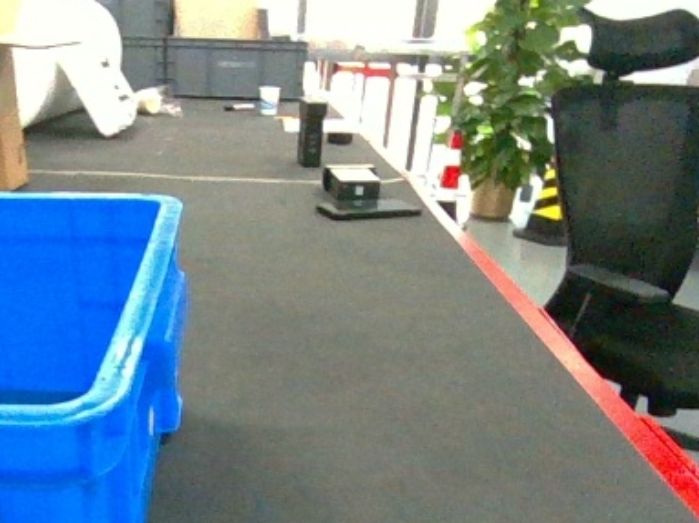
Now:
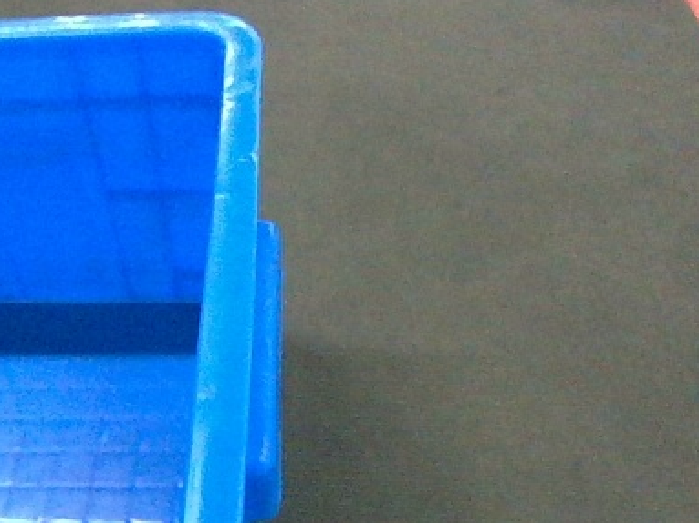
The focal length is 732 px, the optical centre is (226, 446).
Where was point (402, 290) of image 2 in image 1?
[283, 399]
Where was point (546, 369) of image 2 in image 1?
[381, 437]
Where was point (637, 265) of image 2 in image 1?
[446, 390]
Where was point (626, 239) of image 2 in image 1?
[440, 379]
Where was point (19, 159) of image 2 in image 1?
[25, 273]
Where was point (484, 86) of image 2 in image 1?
[347, 306]
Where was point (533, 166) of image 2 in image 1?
[378, 344]
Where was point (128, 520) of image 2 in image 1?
hidden
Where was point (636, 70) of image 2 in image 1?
[449, 303]
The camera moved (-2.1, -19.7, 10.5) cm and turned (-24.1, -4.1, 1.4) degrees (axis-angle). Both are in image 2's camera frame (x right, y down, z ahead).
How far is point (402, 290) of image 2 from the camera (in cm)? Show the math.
In image 1: (283, 399)
Lens distortion: small
Without the rotation = (283, 399) rotated by (24.1, 4.1, -1.4) degrees = (342, 56)
Parallax in y = 56 - 290 = -234 px
Pixels from centre = 56 - 446 = -390 px
Depth = (focal length * move down - pixels from centre * move ahead) / parallax = (732 * (-19.7) - (-390) * 10.5) / (-234) = (-14420.4 - (-4095)) / (-234) = -10325.4 / (-234) = 44.1 cm
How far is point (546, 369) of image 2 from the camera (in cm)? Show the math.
In image 1: (381, 437)
Lens distortion: small
Without the rotation = (381, 437) rotated by (24.1, 4.1, -1.4) degrees = (452, 99)
Parallax in y = 99 - 369 = -270 px
Pixels from centre = 99 - 446 = -347 px
Depth = (focal length * move down - pixels from centre * move ahead) / parallax = (732 * (-19.7) - (-347) * 10.5) / (-270) = (-14420.4 - (-3643.5)) / (-270) = -10776.9 / (-270) = 39.9 cm
